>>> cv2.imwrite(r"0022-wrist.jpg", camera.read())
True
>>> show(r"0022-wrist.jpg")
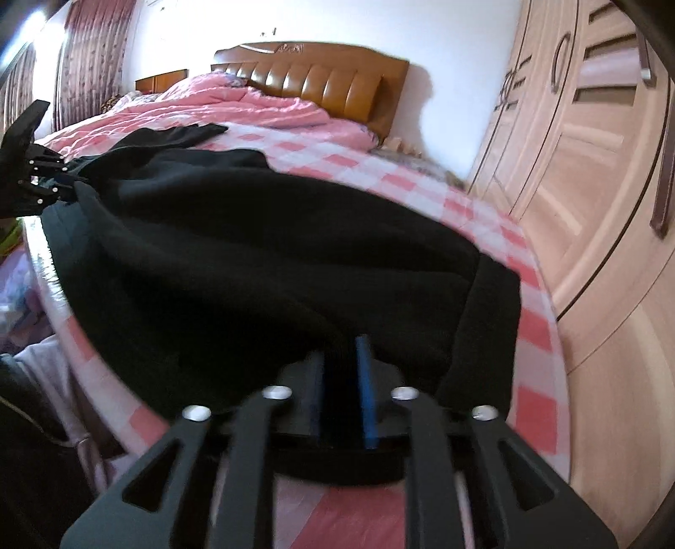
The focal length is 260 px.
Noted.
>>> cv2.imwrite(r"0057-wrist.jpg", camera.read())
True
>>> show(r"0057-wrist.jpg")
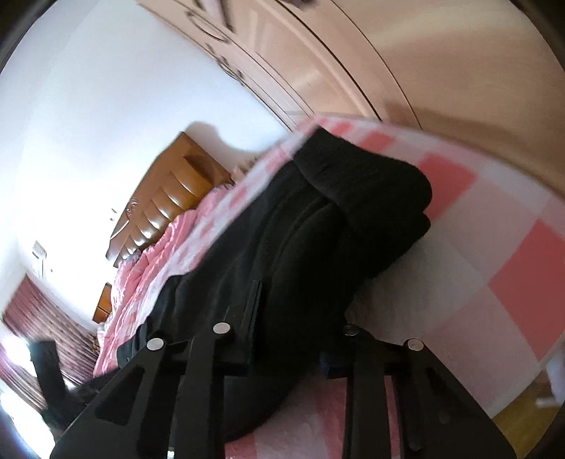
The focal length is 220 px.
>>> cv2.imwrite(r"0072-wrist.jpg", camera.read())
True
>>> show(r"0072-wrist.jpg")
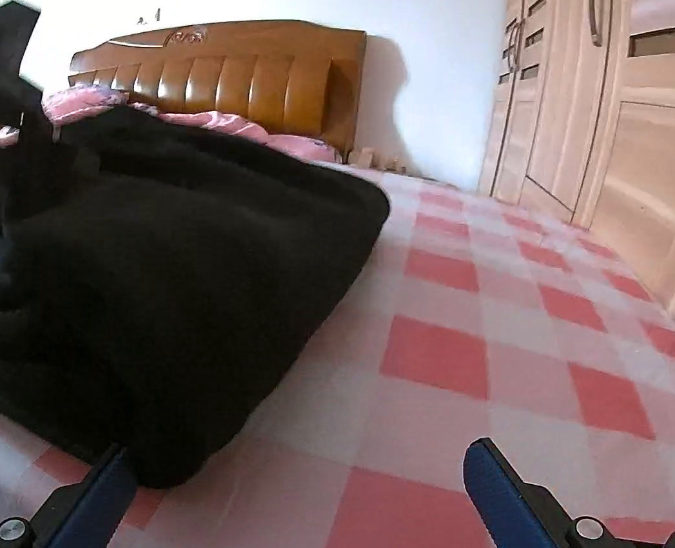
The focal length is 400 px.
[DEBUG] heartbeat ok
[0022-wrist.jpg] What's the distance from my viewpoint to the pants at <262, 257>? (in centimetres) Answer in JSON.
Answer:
{"value_cm": 18.0}
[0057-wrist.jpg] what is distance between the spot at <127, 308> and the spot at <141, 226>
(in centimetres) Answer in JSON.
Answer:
{"value_cm": 95.7}
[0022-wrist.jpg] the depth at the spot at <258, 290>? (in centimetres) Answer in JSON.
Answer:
{"value_cm": 14.1}
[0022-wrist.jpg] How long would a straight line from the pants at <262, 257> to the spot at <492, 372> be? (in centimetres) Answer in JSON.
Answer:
{"value_cm": 17.3}
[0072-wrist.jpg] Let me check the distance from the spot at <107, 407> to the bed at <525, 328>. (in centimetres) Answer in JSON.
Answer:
{"value_cm": 25.3}
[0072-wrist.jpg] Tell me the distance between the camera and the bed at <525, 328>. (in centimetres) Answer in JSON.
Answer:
{"value_cm": 25.4}
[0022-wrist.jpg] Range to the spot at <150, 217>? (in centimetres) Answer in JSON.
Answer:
{"value_cm": 18.3}
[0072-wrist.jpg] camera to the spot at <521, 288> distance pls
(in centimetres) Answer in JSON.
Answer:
{"value_cm": 31.0}
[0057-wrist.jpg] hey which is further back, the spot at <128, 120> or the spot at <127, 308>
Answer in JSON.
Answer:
{"value": "spot at <128, 120>"}
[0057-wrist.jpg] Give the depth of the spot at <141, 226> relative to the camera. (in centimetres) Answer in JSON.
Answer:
{"value_cm": 181.7}
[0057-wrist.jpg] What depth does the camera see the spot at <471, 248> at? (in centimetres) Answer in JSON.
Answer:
{"value_cm": 8.9}
